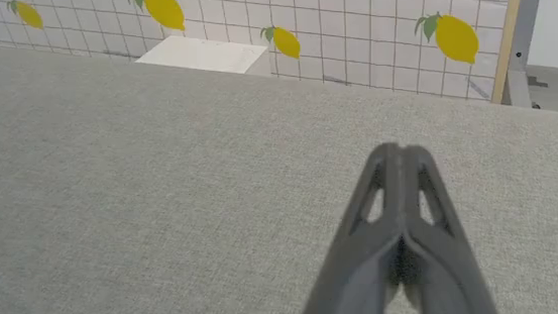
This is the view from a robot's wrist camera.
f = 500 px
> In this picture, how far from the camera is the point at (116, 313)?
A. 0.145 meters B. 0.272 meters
B
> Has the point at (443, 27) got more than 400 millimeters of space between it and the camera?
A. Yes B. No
A
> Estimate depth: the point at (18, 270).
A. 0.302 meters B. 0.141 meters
A
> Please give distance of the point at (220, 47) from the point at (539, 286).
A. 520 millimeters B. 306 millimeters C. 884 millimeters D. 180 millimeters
C
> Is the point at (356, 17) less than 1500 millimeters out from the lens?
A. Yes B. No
A
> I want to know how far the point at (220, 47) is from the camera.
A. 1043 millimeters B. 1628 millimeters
A
